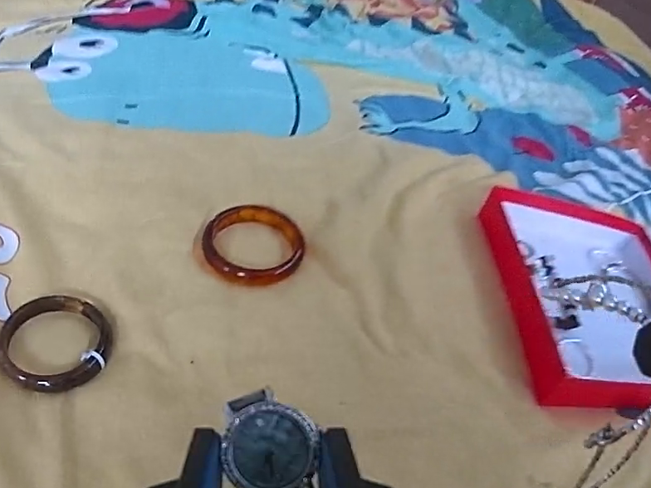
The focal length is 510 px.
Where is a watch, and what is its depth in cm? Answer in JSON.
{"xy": [271, 441], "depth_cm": 11.6}
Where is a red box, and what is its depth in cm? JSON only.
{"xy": [557, 386], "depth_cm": 30.3}
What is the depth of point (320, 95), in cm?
55.2
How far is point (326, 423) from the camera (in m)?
0.294
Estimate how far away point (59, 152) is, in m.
0.420
